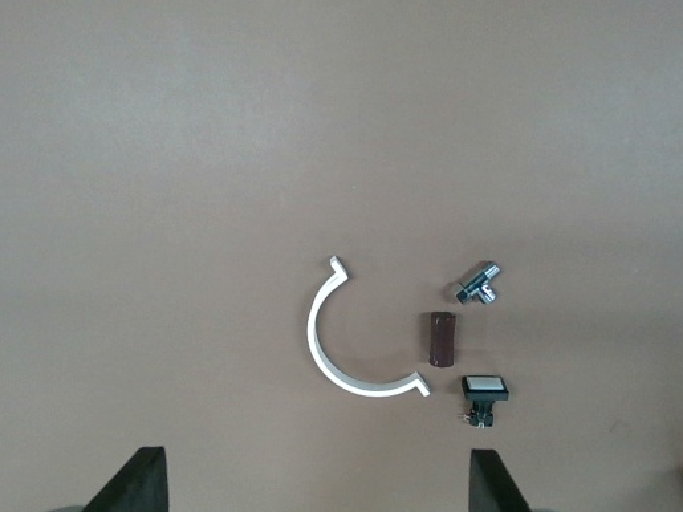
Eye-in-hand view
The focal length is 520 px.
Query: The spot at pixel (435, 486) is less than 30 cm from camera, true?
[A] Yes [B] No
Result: B
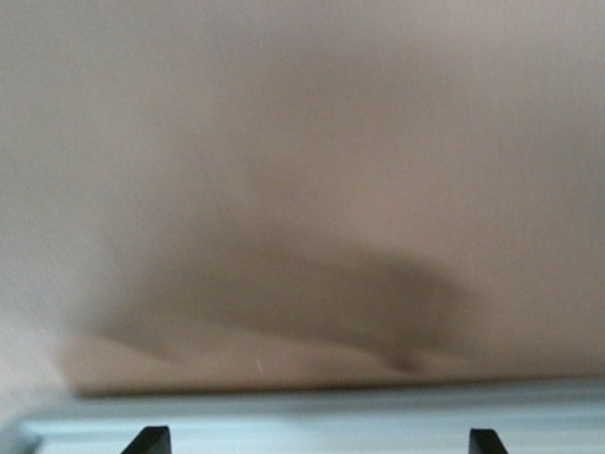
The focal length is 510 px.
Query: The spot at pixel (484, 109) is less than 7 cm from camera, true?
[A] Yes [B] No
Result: B
